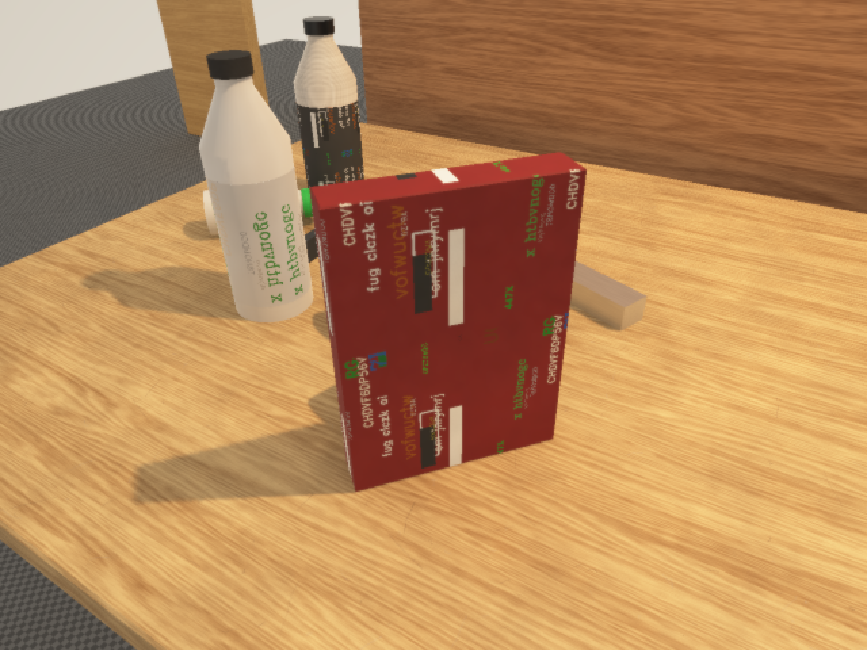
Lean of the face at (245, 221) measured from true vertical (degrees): 0
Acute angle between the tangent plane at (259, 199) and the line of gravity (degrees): 0
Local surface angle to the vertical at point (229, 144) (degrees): 27
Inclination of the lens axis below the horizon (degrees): 34
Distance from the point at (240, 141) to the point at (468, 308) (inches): 8.9
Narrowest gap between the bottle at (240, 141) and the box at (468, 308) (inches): 6.9
